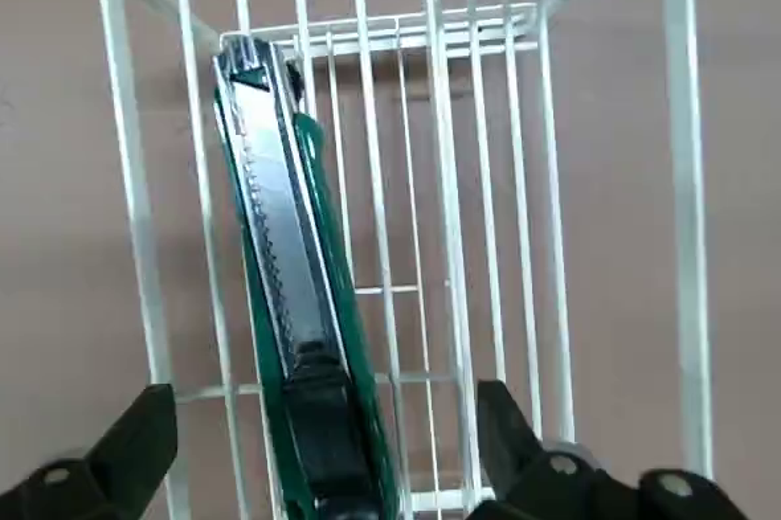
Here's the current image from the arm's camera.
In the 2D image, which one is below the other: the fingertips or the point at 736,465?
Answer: The point at 736,465
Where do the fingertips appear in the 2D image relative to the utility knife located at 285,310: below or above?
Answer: Below
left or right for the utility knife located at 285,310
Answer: Left
